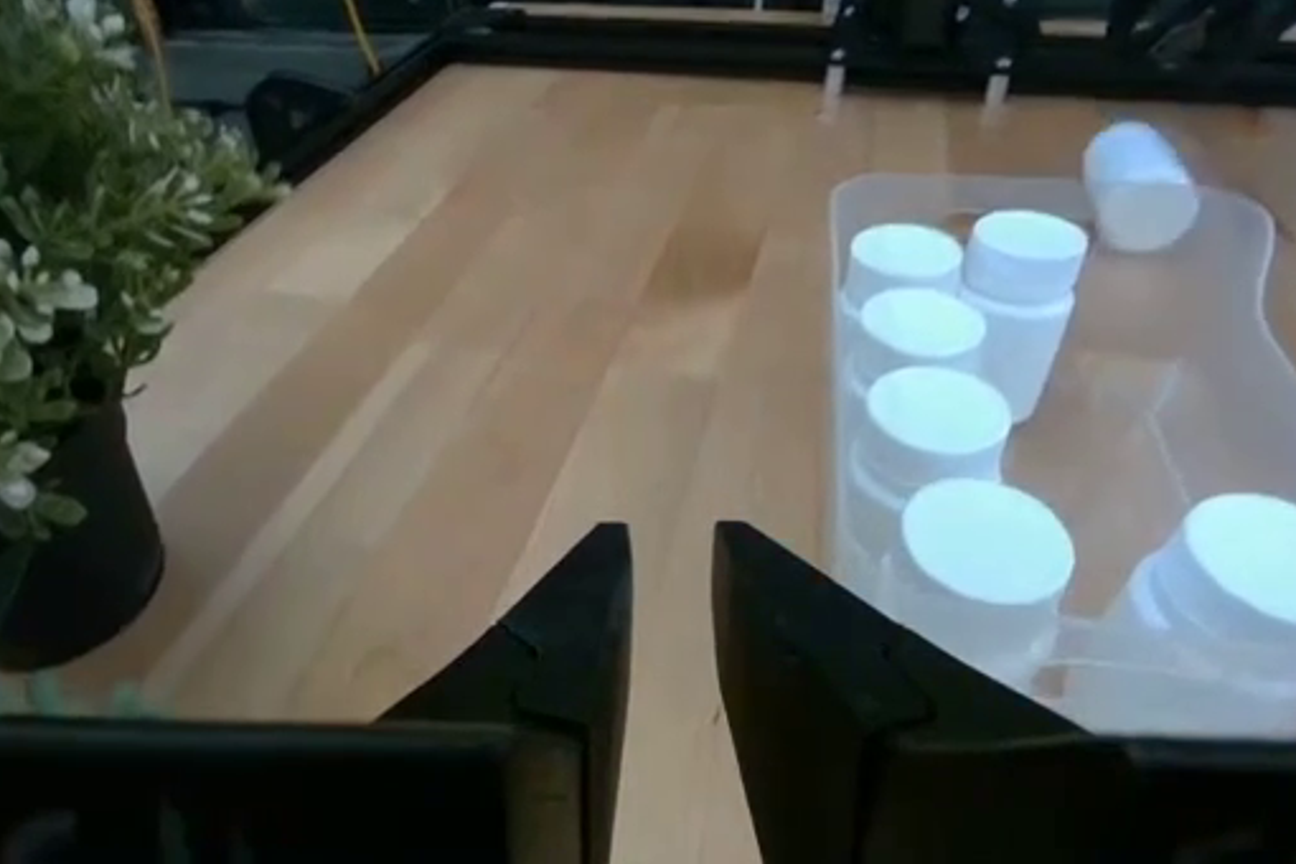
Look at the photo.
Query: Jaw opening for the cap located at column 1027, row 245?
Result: Somewhere near 3.6 cm.
